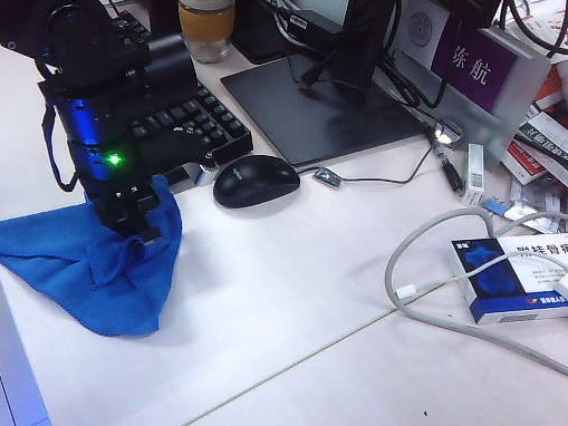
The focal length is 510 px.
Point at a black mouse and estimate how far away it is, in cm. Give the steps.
Pixel: (254, 180)
Endpoints: (213, 189), (293, 169)
Span in the image = √((293 - 213)² + (189 - 169)²) = 82 px
Real span ≈ 10.3 cm
Distance = focal length × real span / span in the image = 510 × 10.3 / 82 = 64.1 cm
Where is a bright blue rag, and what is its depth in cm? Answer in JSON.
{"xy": [111, 279], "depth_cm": 51.2}
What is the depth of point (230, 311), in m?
0.518
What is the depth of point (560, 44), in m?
0.625
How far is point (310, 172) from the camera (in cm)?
66.0
